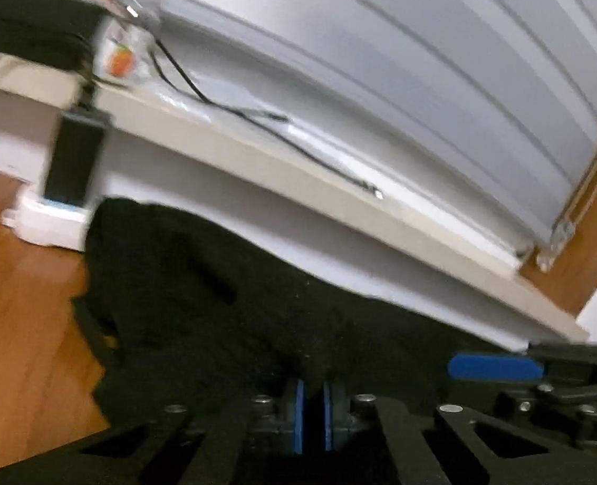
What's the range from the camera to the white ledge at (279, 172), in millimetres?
308
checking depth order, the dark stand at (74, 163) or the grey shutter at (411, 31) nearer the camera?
dark stand
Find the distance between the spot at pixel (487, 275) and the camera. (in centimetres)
39.2
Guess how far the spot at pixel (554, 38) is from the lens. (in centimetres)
39.8
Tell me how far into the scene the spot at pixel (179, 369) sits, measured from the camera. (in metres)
0.154
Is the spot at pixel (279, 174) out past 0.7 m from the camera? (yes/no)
no
